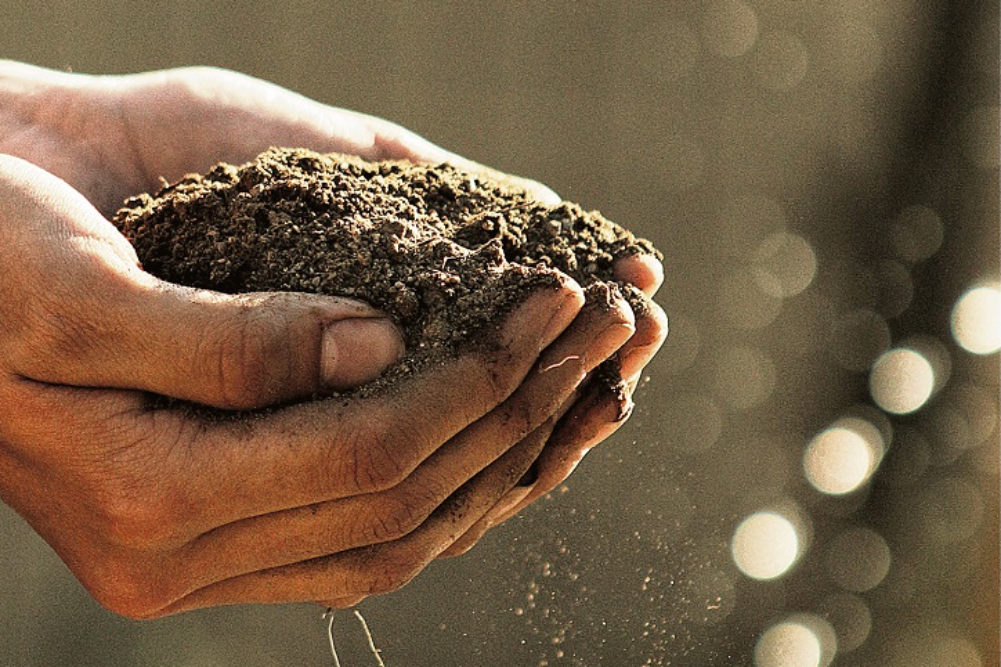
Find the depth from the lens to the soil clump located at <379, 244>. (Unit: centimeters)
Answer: 35.9 cm.
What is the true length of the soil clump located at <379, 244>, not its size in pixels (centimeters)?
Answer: 12.3 cm.
